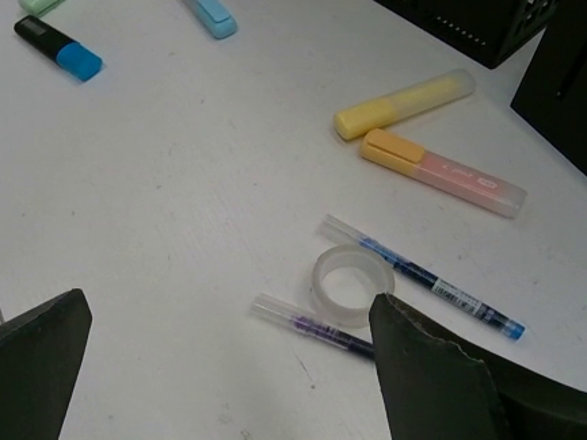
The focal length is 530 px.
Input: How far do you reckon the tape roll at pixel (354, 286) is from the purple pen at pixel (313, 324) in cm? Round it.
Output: About 4 centimetres.
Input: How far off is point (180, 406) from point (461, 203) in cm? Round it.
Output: Just about 23 centimetres.
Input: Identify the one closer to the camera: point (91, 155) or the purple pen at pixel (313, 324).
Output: The purple pen at pixel (313, 324) is closest.
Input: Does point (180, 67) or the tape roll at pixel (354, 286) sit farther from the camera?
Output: My answer is point (180, 67).
